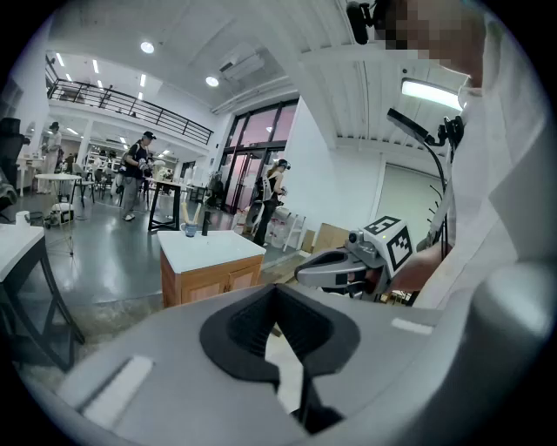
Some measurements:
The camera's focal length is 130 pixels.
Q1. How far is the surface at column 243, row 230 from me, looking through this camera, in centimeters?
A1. Maybe 280.8 cm.

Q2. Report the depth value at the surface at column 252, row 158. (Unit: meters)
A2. It's 4.339 m away.

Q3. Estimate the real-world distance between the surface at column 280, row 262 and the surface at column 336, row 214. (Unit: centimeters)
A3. Roughly 149.8 cm in a straight line.

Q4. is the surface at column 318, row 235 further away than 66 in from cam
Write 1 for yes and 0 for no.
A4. 1

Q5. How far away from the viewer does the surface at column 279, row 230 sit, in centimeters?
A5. It's 252.0 cm away.

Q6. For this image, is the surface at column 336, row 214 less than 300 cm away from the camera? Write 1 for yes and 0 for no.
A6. 1

